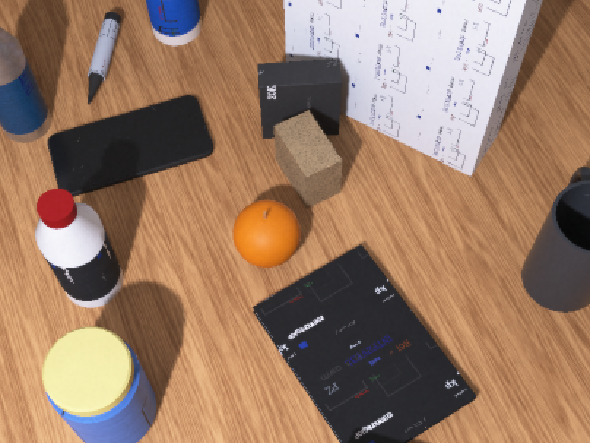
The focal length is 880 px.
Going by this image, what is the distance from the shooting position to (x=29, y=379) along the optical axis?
2.510 ft

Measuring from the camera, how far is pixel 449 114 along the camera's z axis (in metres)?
0.804

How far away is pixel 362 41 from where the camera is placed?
79.1 cm

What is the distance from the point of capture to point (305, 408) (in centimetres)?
75.0

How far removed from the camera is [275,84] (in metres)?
0.813

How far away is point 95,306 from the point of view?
796 millimetres

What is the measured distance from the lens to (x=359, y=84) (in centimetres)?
84.3

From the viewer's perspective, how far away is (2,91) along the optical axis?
2.671 ft
